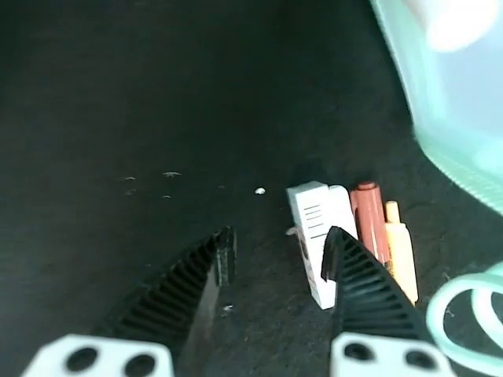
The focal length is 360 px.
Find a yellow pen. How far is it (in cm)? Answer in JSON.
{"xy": [400, 247], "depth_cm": 20.0}
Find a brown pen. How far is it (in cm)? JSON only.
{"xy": [367, 206], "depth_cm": 19.6}
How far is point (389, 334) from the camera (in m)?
0.082
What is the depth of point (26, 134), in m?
0.169
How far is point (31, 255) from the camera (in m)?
0.176
